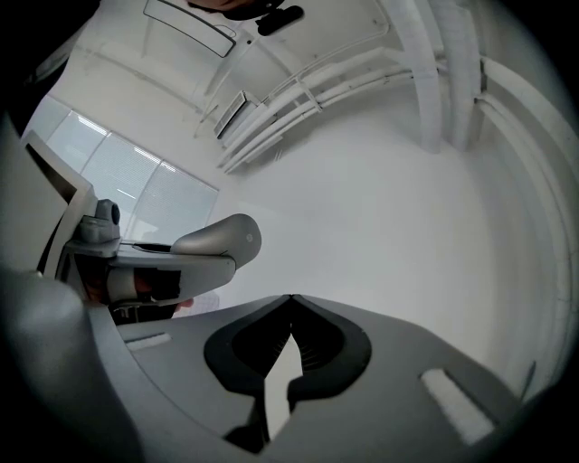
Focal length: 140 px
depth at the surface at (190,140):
6.2 feet
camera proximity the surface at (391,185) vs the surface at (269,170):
the surface at (391,185)
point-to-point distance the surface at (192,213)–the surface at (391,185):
8.5 feet
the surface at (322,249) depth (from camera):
3.0 feet
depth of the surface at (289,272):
3.3 feet
